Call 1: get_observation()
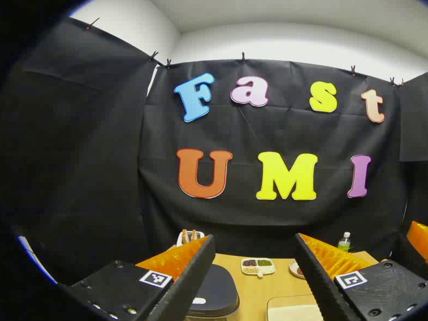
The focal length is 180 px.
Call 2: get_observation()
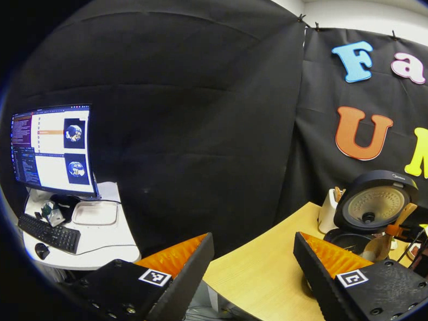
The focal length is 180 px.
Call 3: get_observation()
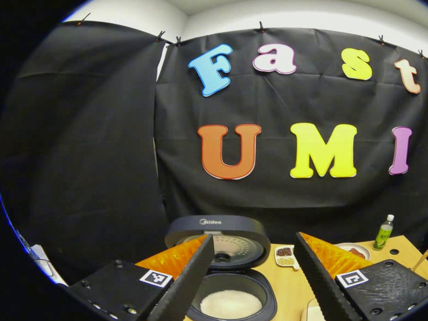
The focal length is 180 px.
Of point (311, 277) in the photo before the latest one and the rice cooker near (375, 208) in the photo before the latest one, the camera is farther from the rice cooker near (375, 208) in the photo before the latest one.
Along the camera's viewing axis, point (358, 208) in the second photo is 32.4 centimeters out.
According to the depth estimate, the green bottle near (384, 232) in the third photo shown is 36.0 centimeters from the camera.
